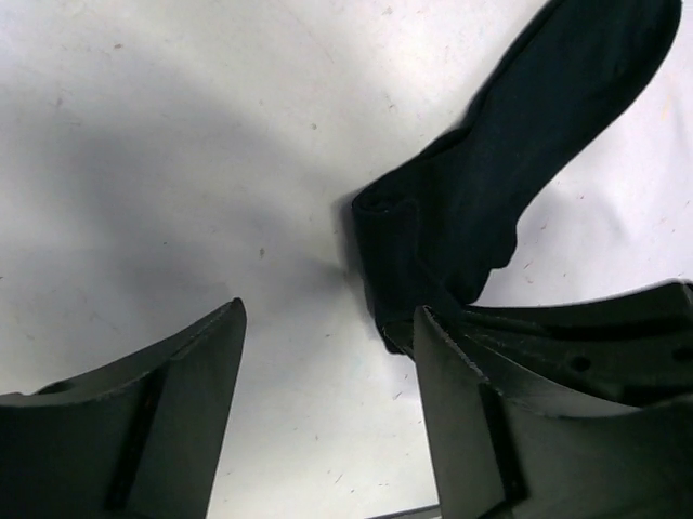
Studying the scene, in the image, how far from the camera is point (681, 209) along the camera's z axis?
0.424m

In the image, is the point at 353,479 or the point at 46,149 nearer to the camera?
the point at 46,149

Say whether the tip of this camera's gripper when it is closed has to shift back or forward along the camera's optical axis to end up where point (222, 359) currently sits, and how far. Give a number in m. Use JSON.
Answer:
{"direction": "back", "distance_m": 0.027}

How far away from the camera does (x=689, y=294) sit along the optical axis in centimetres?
17.1

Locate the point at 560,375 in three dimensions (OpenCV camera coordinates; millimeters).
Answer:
(84, 44, 164)

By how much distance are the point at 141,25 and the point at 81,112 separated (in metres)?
0.028

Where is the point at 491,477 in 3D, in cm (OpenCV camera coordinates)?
(2.5, 3.7, 7.2)

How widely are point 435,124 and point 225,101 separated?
95 mm

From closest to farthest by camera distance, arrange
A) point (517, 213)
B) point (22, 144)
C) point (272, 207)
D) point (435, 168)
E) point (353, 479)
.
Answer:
point (22, 144) → point (272, 207) → point (435, 168) → point (517, 213) → point (353, 479)

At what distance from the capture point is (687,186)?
0.403m

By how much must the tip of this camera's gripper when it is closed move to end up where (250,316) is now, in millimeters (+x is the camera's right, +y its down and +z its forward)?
(-33, 5, 26)

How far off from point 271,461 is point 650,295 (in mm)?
197

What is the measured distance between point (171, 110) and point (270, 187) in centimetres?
4.2

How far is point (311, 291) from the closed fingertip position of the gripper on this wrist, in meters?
0.040

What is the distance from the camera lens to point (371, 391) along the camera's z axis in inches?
9.84

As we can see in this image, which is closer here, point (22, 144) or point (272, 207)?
point (22, 144)

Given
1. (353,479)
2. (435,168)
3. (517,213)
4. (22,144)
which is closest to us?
(22,144)

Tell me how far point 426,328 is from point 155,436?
3.09 inches

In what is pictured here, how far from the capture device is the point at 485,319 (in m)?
0.192

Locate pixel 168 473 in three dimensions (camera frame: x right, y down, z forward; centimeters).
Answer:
(-3.6, 4.4, 8.7)

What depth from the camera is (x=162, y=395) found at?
83 millimetres

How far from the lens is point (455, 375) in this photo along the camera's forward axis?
9.4cm

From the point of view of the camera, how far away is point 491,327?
0.191 m

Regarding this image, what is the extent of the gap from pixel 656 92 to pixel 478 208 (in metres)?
0.180

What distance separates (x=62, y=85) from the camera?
0.356 ft

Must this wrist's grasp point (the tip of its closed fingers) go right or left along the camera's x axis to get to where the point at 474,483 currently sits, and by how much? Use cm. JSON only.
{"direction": "right", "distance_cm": 3.1}

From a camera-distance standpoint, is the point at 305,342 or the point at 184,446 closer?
the point at 184,446
